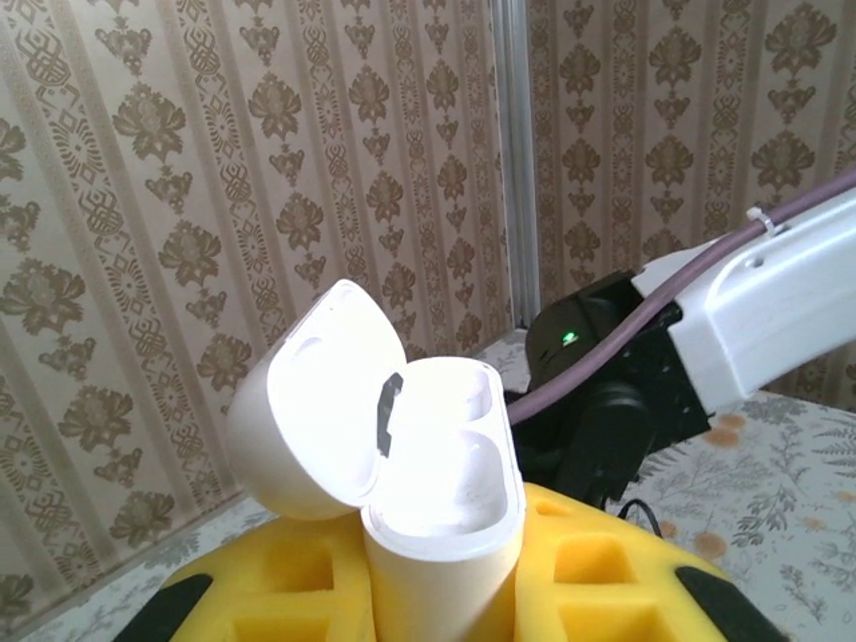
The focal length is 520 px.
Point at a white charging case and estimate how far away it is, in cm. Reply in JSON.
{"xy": [435, 488], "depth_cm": 7.2}
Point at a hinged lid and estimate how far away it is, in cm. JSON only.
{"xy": [310, 411], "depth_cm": 6.5}
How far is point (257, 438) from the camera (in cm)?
5.6
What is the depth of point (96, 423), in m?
0.537
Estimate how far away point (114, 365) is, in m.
0.539
